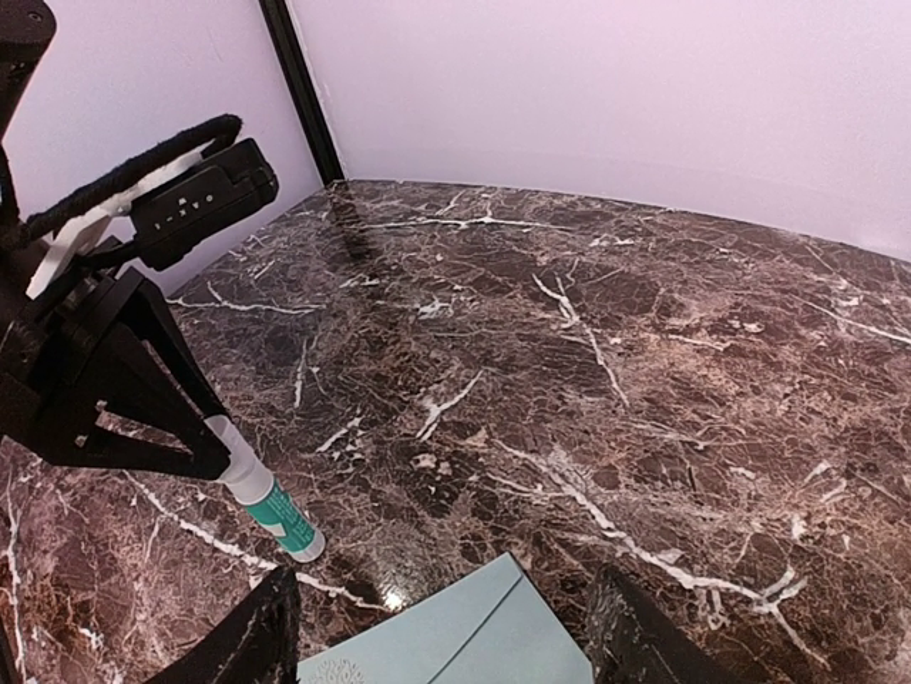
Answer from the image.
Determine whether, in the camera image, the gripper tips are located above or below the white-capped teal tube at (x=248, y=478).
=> below
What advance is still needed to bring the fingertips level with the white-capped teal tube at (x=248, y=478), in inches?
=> 3.9in
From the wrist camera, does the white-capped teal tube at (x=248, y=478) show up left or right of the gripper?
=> left
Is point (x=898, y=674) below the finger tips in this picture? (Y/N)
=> Y
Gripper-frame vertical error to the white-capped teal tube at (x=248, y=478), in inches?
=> 2.3in down
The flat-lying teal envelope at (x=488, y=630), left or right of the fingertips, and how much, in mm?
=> 22mm right
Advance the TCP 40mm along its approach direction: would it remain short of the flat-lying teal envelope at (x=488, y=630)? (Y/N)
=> Y
